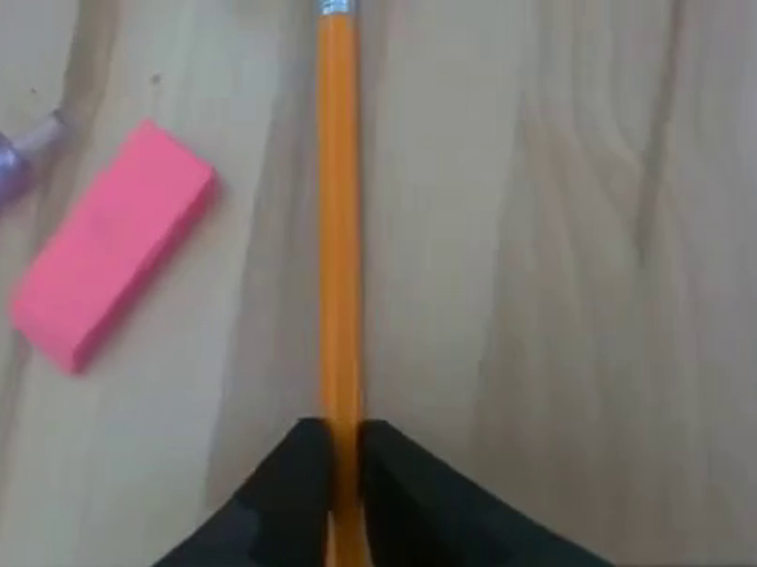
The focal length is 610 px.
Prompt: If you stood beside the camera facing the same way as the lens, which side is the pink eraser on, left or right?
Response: left

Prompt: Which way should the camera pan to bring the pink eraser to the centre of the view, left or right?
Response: left

